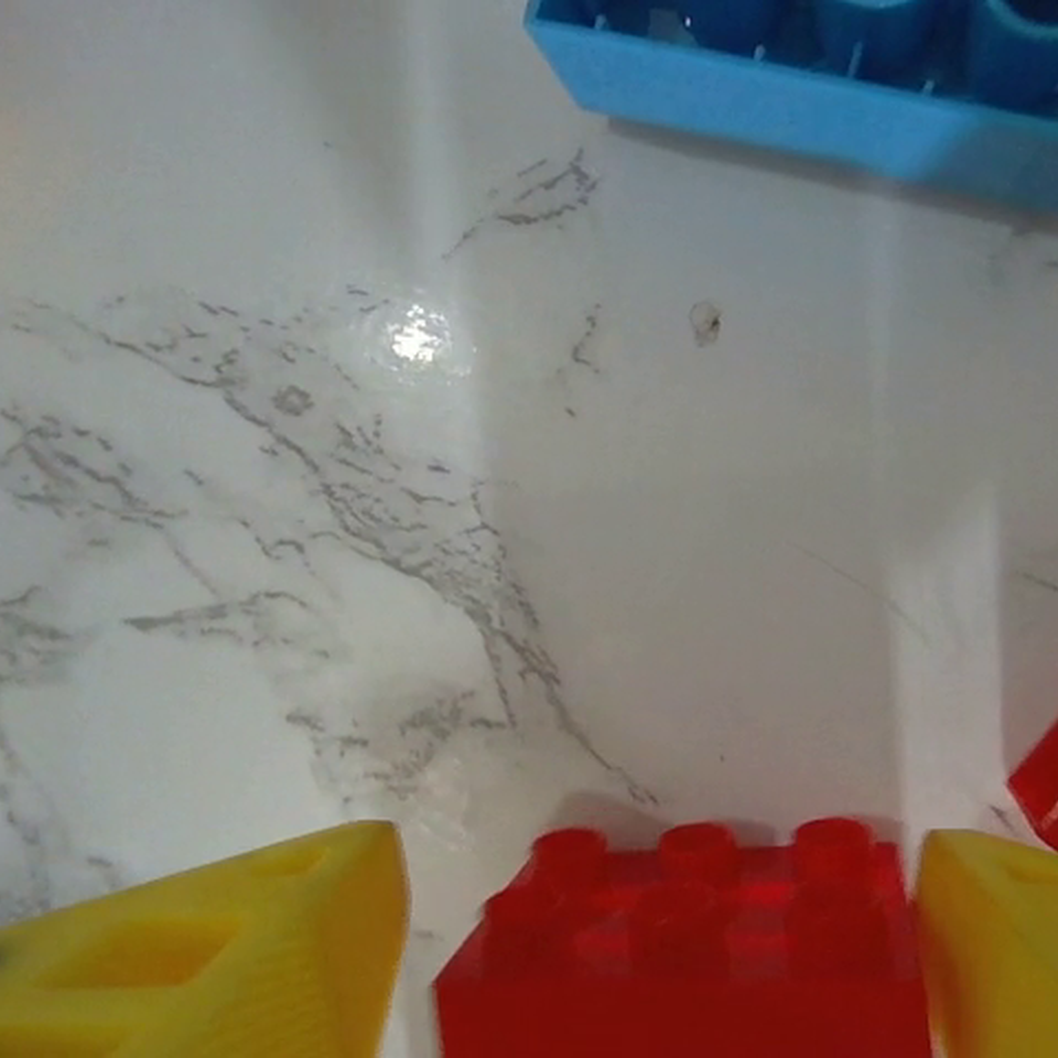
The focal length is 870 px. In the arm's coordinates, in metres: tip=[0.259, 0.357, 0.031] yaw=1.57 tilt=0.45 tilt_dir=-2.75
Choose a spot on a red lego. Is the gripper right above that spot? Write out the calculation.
Red lego: at (704, 946)
Where the gripper would land: (661, 871)
Gap right in the picture ≈ 0.006 m
Gap up in the picture ≈ -0.003 m
Picture right, in the arm's axes = (cos(yaw), sin(yaw)) = (cos(1.57), sin(1.57)) = (0.001, 1.000)
Picture up, in the arm's axes = (-sin(yaw), cos(yaw)) = (-1.000, 0.001)
Move = gap right * picture right + gap up * picture up = 0.006 * (0.001, 1.000) + (-0.003) * (-1.000, 0.001) = (0.003, 0.006) m
Goal = tip + move = (0.259, 0.357) + (0.003, 0.006) = (0.262, 0.363) m
Length of the move = sqrt(0.003^2 + 0.006^2) = 0.007 m
Lined up (within 0.02 m)? 0.007 < 0.02, so yes
